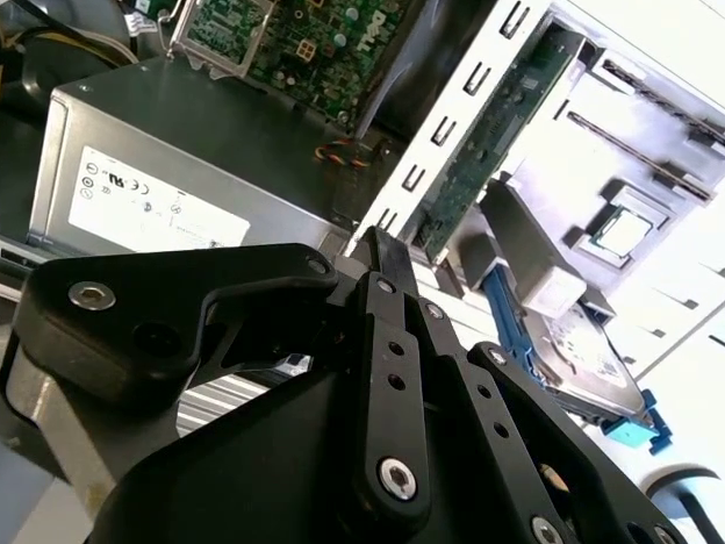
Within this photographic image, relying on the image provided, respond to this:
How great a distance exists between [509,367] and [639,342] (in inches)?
16.58

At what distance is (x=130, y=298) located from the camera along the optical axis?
74 millimetres

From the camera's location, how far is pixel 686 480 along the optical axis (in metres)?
1.89

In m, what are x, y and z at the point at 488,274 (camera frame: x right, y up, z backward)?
(0.100, -0.002, -0.365)

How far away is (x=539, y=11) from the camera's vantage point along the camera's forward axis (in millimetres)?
156

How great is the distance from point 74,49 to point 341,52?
18.6 centimetres

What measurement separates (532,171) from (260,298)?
313 mm

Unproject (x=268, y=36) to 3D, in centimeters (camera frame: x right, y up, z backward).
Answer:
(-6.2, 15.6, -30.1)

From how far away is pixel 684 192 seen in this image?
0.34 metres

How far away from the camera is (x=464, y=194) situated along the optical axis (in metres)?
0.30

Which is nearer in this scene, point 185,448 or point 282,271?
point 185,448

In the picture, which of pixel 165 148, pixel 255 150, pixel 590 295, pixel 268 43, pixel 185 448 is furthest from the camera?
pixel 590 295

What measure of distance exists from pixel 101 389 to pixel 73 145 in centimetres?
17.6

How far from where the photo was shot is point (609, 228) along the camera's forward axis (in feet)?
1.21

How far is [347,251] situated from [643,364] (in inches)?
16.17

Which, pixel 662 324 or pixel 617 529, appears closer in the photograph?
pixel 617 529

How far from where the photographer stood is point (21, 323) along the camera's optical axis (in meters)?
0.07

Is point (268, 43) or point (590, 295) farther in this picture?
point (590, 295)

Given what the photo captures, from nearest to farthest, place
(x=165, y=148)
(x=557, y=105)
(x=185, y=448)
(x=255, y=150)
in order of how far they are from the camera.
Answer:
(x=185, y=448) < (x=165, y=148) < (x=255, y=150) < (x=557, y=105)

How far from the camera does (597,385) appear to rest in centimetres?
29.7

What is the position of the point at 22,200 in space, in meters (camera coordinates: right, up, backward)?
(-0.192, 0.040, -0.257)

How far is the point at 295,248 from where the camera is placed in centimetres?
11.5

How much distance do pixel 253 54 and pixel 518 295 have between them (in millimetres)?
221
